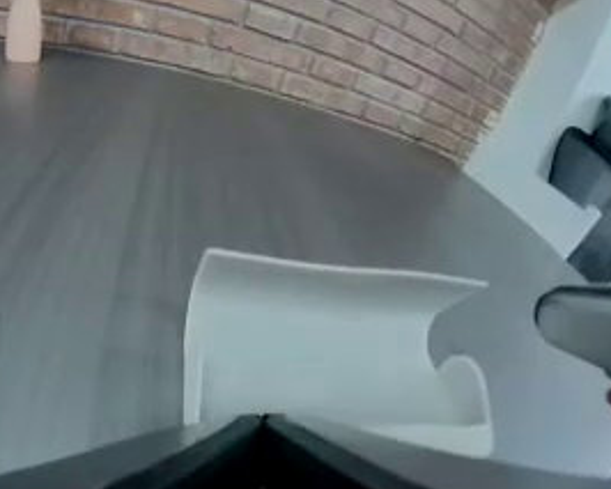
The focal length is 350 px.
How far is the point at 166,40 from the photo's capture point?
0.61m

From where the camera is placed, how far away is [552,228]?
0.69 m

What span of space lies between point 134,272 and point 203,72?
64.2cm

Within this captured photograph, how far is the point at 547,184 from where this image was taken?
0.71m

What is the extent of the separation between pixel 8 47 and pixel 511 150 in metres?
1.25

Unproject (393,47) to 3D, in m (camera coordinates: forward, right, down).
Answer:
(0.781, 0.226, -0.480)

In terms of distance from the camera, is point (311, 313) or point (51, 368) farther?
point (311, 313)

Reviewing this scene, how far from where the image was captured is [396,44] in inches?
30.68

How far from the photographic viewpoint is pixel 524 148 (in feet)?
3.08

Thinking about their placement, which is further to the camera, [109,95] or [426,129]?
[426,129]

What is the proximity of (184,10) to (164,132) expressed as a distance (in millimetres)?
420

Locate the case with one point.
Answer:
[320,338]

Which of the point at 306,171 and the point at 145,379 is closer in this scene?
the point at 145,379

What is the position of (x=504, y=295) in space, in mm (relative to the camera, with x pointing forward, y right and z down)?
(363, 220, 55)

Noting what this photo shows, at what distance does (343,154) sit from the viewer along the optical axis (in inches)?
21.52

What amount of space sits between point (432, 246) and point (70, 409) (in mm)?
372

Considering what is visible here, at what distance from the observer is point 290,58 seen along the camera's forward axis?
72.6 cm

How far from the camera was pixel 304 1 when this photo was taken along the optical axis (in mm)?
656
